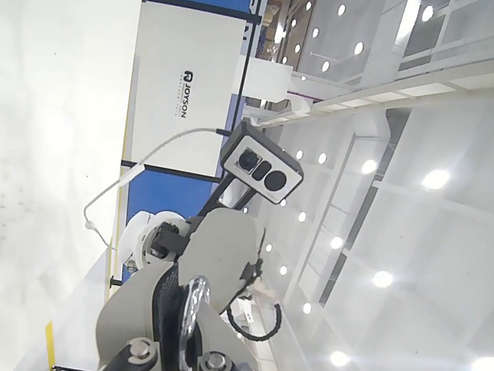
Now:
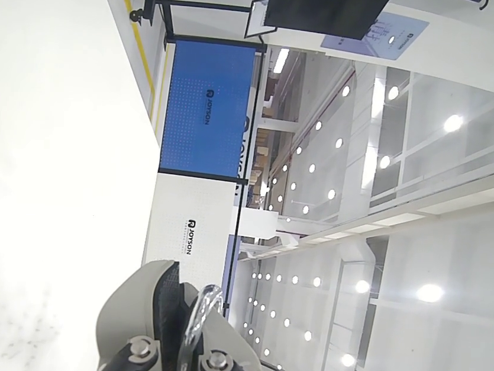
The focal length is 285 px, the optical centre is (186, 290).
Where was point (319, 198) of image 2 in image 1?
[344, 51]
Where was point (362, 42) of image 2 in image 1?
out of view
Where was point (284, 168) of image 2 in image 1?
[307, 5]
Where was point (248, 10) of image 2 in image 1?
out of view
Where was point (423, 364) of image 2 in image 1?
[408, 251]
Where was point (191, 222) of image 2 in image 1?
[188, 74]
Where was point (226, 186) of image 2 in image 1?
[232, 27]
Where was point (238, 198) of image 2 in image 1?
[246, 44]
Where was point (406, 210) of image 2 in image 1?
[438, 79]
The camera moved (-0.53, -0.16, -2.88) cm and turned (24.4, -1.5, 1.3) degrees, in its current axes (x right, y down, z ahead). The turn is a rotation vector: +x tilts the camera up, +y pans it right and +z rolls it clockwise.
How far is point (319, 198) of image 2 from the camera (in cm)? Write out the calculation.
In image 1: (344, 51)
Lens distortion: too large to triangulate
Depth ~ 555.5 cm
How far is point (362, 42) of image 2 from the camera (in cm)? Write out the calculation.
In image 1: out of view, so can't triangulate
Depth ~ 249.0 cm
